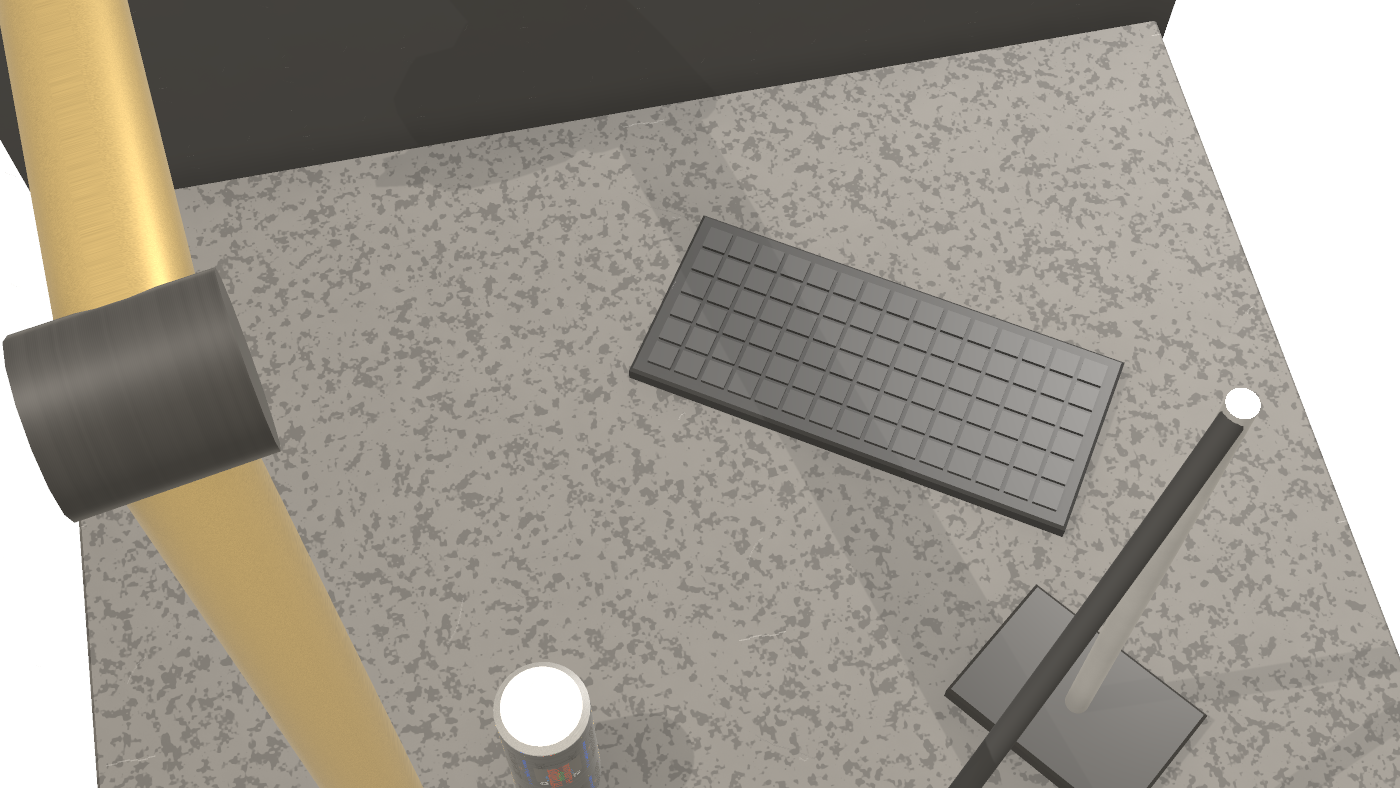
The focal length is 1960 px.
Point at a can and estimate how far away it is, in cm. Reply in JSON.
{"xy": [547, 728], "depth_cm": 105.7}
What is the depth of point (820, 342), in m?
1.298
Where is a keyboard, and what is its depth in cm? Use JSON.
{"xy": [880, 374], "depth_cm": 128.4}
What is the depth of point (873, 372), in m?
1.285
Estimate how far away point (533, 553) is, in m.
1.247
